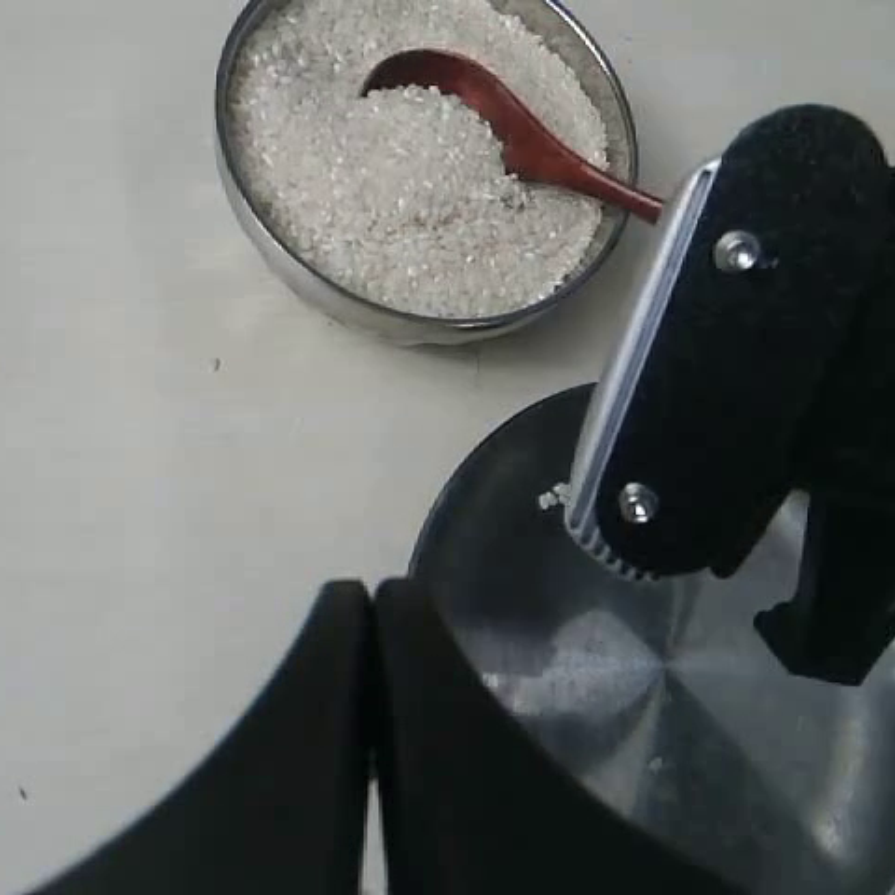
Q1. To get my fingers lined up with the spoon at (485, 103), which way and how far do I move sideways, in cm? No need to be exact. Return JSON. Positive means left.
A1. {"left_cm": -4}

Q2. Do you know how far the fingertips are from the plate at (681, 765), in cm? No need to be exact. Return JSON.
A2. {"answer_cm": 24}

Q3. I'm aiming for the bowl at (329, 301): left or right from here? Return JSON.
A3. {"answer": "left"}

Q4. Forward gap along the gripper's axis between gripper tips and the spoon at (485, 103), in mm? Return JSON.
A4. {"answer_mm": 220}

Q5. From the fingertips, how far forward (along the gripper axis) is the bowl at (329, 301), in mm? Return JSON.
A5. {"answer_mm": 164}

